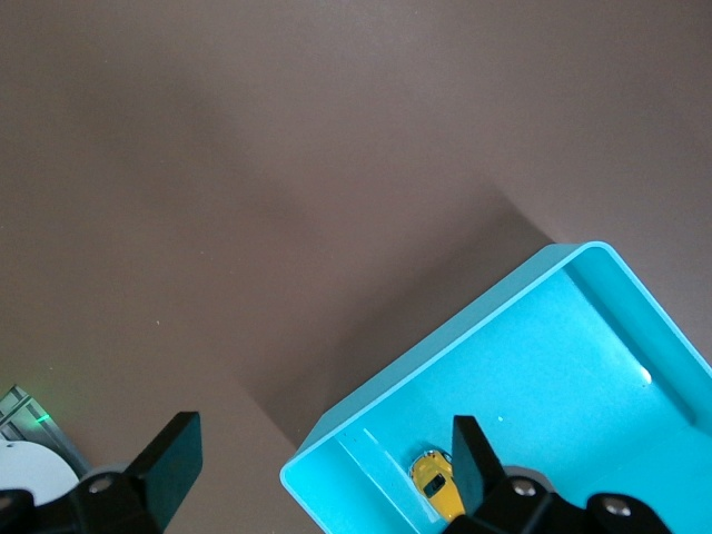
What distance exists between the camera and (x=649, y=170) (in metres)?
0.376

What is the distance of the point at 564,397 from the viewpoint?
0.416 meters

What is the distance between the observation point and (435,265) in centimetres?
41.6

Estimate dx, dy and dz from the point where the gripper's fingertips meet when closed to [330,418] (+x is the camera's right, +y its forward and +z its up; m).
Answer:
(-0.016, 0.244, -0.083)

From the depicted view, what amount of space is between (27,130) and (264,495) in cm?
47.7

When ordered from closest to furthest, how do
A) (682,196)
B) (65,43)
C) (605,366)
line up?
(682,196) < (605,366) < (65,43)

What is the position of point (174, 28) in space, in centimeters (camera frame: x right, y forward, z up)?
(-18.1, 41.8, 23.6)

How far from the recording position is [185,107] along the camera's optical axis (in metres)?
0.429

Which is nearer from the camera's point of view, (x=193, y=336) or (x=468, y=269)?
(x=468, y=269)

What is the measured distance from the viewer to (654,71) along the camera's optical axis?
0.363 m

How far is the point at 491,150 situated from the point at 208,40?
291 millimetres

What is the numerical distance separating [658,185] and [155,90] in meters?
0.484

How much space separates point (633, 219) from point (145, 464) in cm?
41.7

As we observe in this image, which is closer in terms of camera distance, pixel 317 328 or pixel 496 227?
pixel 496 227

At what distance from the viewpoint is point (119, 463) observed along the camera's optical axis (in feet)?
1.650

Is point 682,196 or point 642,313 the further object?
point 682,196

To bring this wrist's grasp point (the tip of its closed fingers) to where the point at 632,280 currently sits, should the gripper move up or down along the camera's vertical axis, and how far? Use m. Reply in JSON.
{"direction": "up", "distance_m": 0.051}

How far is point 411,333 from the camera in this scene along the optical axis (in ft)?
1.410

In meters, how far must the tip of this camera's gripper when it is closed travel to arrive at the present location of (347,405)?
0.257

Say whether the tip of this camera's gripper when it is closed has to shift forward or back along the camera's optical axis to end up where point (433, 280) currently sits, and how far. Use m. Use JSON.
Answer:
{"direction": "forward", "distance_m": 0.255}

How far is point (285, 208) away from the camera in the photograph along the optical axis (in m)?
0.430

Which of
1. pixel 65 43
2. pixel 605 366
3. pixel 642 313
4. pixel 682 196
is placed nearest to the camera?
pixel 642 313

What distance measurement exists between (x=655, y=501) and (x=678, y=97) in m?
0.348

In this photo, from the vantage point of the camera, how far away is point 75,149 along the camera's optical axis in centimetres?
45.4

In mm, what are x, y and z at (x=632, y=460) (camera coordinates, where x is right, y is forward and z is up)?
(266, 415, -186)

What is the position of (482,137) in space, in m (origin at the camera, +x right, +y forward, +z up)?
(0.113, 0.392, 0.120)

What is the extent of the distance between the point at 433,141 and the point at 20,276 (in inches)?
19.00
